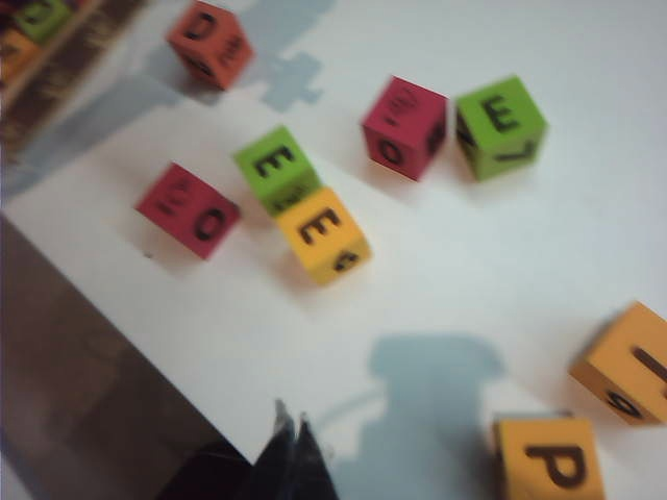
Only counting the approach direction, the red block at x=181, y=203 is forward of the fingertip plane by 278 mm.
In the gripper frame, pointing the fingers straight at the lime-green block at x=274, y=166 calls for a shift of 49 mm left and 59 mm down.
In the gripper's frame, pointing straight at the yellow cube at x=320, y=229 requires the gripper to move down.
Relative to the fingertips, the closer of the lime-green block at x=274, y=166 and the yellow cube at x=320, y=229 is the yellow cube.
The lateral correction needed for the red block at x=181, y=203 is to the left.
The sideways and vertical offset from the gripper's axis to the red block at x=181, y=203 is 123 mm left and 86 mm down.
